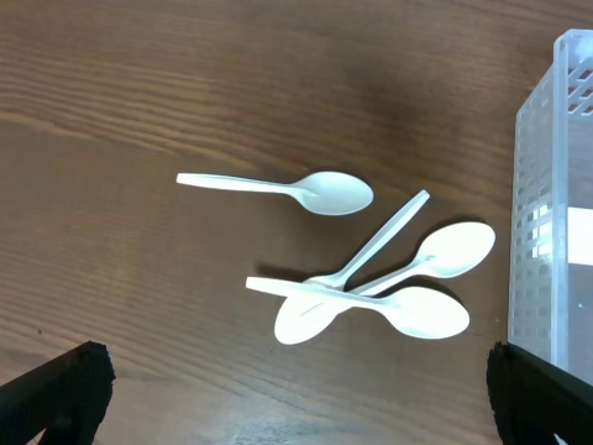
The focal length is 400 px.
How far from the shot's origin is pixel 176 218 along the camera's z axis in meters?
0.343

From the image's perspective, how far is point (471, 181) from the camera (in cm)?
33.5

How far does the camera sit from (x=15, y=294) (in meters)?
0.336

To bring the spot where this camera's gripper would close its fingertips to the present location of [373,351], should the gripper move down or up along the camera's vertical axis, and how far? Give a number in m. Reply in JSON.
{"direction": "down", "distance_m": 0.065}

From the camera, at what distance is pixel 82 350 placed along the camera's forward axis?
3.36 inches

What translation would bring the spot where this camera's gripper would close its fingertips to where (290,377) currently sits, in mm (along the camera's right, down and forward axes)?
(-3, 85, 212)

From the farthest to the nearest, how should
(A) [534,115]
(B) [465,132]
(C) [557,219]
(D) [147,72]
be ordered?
1. (D) [147,72]
2. (B) [465,132]
3. (A) [534,115]
4. (C) [557,219]

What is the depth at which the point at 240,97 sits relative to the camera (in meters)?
0.366

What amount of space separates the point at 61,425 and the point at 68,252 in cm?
30.0

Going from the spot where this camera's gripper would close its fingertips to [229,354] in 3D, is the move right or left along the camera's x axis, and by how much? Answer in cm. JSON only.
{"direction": "left", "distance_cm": 5.1}

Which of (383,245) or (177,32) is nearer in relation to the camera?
(383,245)

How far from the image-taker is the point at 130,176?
0.355m

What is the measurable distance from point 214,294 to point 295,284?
0.069 m

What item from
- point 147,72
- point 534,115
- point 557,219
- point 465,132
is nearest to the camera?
point 557,219

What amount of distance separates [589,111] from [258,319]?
325 mm

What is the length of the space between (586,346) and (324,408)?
0.202 m

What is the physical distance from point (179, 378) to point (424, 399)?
188 mm

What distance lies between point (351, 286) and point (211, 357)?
0.124 m

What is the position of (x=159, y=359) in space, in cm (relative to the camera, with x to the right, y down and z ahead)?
(-10.8, 10.8, 31.7)

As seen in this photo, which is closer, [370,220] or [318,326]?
[318,326]

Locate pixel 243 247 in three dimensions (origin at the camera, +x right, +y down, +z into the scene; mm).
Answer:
(-44, 21, 333)

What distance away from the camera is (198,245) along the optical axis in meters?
0.336

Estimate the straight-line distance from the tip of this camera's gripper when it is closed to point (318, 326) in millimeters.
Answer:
218

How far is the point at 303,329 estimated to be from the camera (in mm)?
308

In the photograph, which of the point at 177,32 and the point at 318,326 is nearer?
the point at 318,326

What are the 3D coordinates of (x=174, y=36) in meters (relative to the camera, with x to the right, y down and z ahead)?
(-0.118, -0.180, 0.386)

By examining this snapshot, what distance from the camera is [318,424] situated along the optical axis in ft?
0.980
